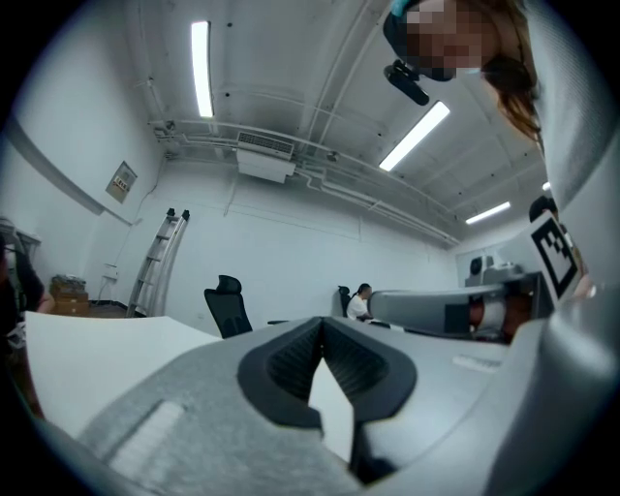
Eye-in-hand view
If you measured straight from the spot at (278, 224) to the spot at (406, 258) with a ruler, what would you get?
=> 281 centimeters
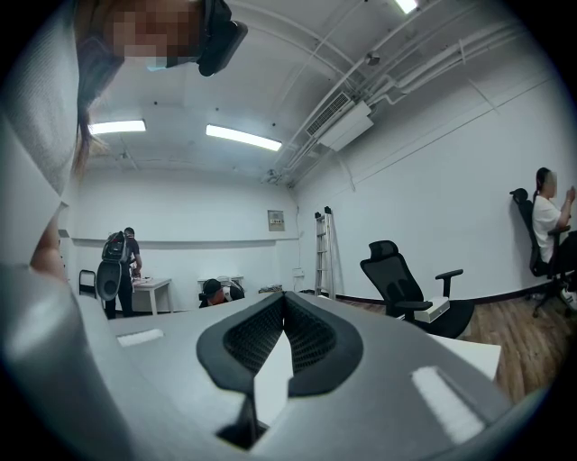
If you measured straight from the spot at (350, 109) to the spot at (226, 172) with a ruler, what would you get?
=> 265 centimeters
